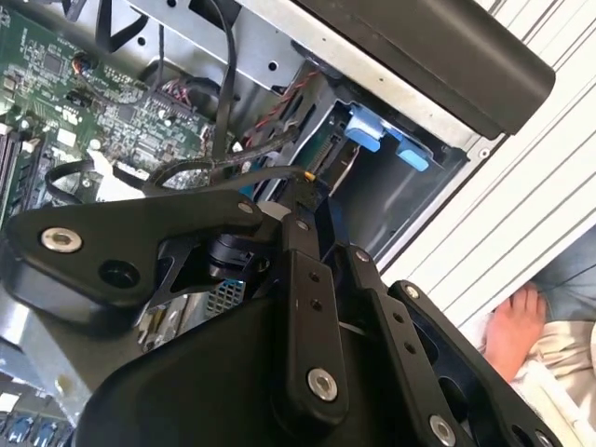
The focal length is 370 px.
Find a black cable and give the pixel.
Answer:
(264, 174)

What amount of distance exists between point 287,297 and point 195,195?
0.134 ft

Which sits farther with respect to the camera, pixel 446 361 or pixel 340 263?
pixel 340 263

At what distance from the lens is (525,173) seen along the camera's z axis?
0.369 m

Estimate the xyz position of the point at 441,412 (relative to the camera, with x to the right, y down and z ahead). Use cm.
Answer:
(2.8, 3.6, 7.0)

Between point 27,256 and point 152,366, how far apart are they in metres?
0.028

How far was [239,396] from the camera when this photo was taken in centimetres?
6.3

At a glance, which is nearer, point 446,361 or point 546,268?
point 446,361

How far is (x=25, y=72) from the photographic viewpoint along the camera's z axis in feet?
0.909

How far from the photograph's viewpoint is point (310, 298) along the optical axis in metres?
0.084

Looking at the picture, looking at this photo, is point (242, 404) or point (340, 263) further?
point (340, 263)

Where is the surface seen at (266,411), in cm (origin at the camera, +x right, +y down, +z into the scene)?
(-0.5, 3.3, 6.3)

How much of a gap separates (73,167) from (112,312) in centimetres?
18.2

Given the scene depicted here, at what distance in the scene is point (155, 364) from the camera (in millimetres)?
61

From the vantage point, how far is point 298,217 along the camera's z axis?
127mm

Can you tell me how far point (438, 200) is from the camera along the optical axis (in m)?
0.185

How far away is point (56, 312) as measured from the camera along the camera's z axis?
0.207 feet

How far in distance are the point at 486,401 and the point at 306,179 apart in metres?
0.099
